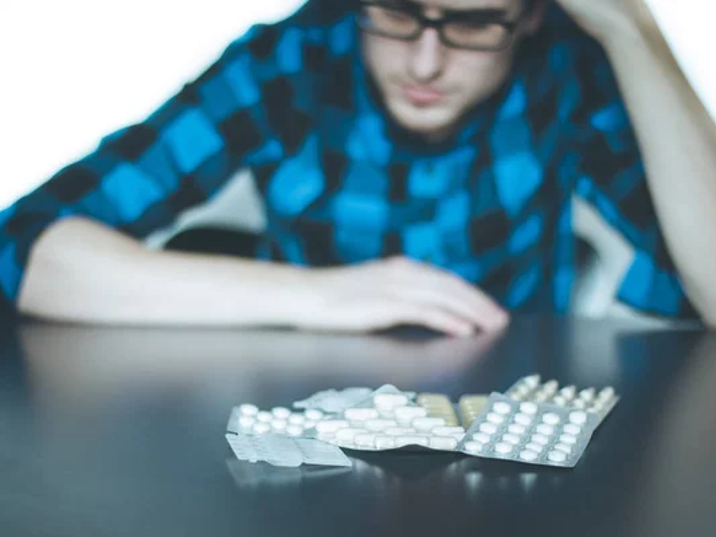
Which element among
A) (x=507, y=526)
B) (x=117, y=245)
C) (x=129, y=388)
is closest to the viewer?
(x=507, y=526)

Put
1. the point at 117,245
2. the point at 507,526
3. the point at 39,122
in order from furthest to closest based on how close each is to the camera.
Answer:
the point at 39,122 > the point at 117,245 > the point at 507,526

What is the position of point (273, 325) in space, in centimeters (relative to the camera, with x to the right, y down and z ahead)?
(-9, 6, 100)

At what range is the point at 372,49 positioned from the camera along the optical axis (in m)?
1.26

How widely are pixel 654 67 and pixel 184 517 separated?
1.00 metres

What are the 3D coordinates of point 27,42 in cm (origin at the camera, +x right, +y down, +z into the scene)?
(-49, -33, 133)

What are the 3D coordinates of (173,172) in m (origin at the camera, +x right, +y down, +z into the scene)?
(-0.25, -0.13, 1.23)

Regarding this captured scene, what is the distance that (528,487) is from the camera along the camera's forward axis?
0.46 metres

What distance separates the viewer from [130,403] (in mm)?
614

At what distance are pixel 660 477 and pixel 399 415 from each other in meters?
0.16

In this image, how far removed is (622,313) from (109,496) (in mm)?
1033

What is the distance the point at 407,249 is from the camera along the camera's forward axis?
1.34 m

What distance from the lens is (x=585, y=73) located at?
137 cm

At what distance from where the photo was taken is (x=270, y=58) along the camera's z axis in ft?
4.36

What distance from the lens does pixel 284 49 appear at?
133cm

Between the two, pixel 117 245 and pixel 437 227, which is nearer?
pixel 117 245

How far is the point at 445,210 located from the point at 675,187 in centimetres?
33

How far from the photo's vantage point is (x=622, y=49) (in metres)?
1.20

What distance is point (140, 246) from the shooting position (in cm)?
104

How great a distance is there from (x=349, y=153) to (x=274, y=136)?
114mm

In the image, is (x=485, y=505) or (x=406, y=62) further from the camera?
(x=406, y=62)

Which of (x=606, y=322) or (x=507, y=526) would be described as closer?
(x=507, y=526)

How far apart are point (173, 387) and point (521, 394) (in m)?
0.26
